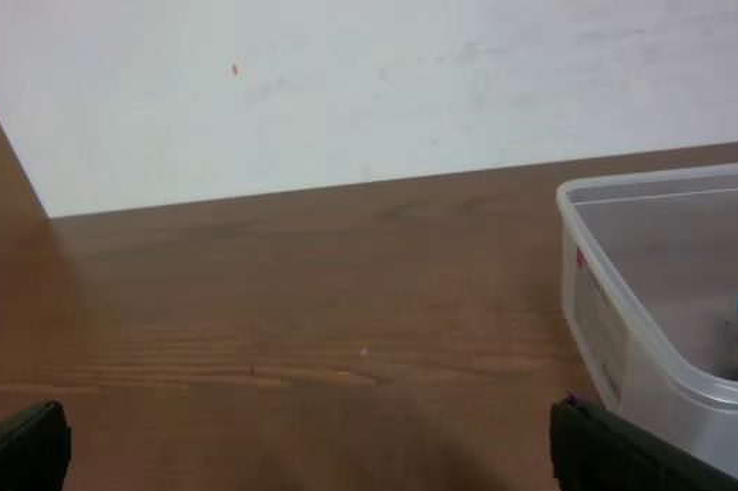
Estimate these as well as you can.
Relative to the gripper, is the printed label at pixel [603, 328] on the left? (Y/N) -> N
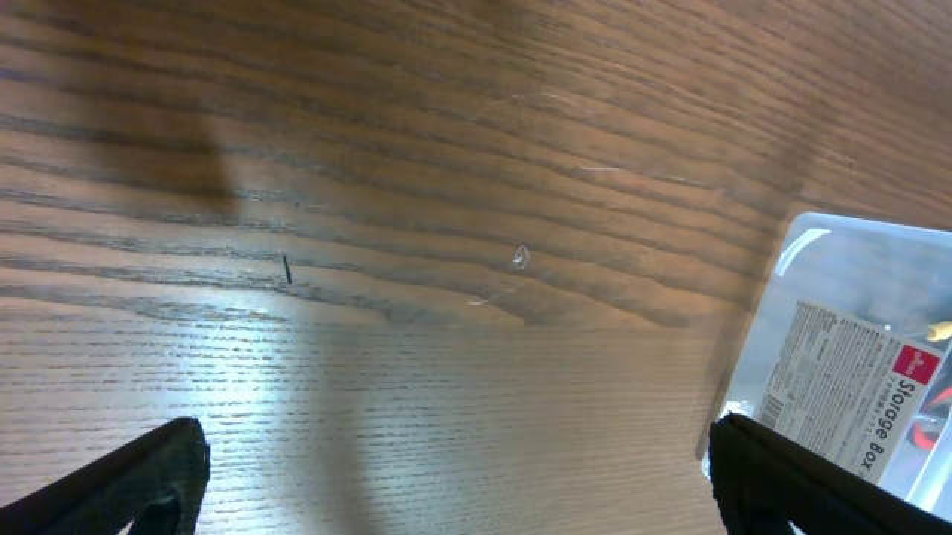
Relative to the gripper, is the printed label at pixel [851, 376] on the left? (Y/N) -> N
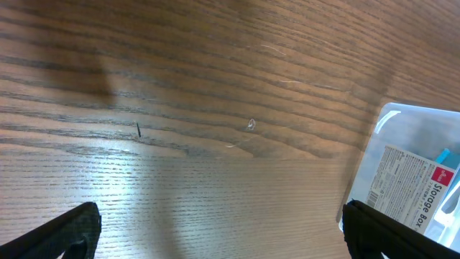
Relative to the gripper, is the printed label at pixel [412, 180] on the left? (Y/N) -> N
